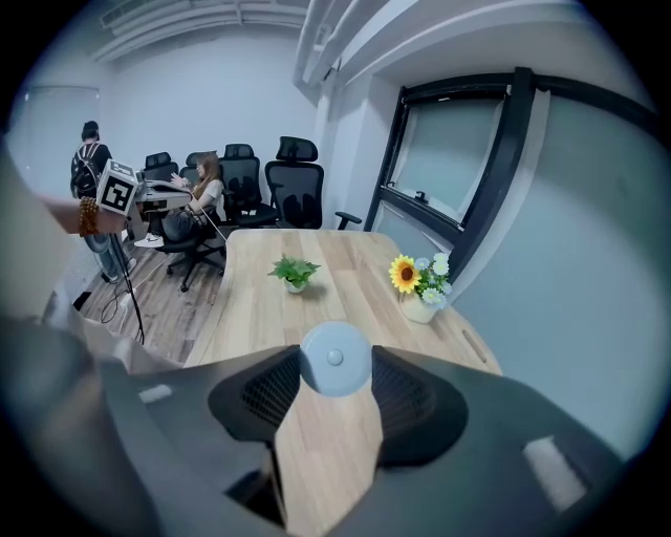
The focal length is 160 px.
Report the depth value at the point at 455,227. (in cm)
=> 68.5 cm.
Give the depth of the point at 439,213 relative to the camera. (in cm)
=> Estimated at 79.1 cm.
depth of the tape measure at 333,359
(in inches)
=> Looks like 3.8 in.
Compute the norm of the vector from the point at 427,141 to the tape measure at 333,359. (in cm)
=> Estimated: 131.9 cm.
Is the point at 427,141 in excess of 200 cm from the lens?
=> No.
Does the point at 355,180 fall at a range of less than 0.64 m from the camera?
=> No.
